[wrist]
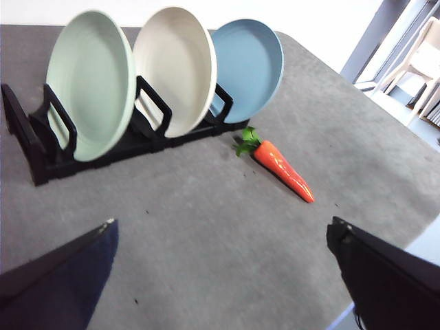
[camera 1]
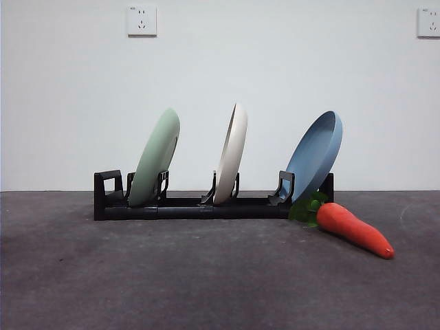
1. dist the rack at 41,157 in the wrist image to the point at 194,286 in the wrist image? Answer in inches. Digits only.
10
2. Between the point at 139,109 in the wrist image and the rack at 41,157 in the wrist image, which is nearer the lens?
rack at 41,157 in the wrist image
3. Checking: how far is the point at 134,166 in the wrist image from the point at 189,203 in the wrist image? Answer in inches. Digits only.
4
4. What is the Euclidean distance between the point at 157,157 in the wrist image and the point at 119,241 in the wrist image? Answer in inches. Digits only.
7
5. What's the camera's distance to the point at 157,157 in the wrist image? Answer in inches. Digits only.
21
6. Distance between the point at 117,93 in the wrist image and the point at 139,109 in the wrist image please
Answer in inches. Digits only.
6
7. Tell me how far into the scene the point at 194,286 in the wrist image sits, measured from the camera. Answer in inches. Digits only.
15
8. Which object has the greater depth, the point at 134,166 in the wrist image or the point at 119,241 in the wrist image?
point at 134,166 in the wrist image
